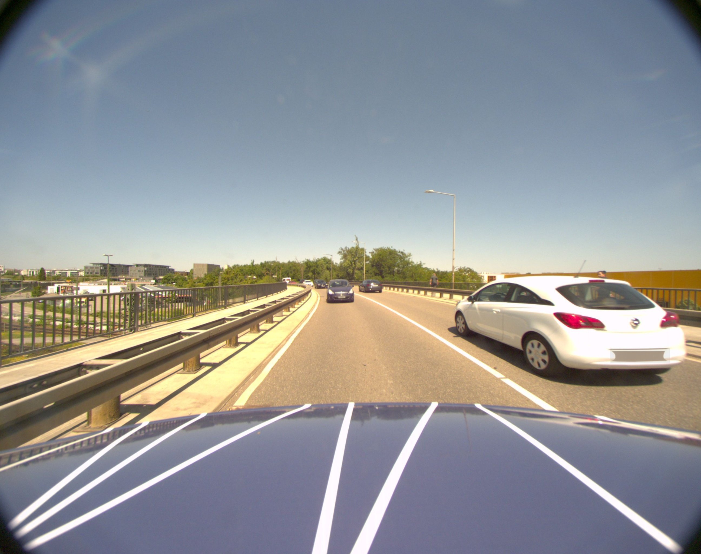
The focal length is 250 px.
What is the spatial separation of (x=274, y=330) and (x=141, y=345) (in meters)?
3.01

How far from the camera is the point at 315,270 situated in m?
74.1

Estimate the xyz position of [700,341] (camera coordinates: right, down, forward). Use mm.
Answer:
(3385, 597, 2392)

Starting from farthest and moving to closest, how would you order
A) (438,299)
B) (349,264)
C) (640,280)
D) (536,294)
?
(640,280) → (349,264) → (438,299) → (536,294)

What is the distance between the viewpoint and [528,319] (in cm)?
385

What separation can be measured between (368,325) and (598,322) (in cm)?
623

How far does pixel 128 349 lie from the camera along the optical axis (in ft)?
16.8

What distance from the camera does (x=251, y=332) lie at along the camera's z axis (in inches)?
211

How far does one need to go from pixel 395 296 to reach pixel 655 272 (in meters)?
102

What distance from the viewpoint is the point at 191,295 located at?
8.14 meters

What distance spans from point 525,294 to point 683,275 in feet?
355

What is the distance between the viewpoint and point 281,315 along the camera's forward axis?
28.8 ft

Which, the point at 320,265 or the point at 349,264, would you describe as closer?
the point at 349,264

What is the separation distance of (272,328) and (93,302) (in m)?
3.89

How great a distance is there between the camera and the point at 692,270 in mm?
65540

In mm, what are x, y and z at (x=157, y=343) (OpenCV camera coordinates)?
(-4425, 1454, 5609)

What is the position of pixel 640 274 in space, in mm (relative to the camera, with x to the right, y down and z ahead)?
(91299, -1527, 77841)

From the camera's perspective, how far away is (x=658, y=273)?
73004mm

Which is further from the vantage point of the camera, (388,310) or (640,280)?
(640,280)

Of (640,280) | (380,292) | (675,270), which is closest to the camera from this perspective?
(380,292)

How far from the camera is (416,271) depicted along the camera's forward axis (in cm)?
4991

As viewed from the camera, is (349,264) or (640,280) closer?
(349,264)

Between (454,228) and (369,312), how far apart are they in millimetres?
13115
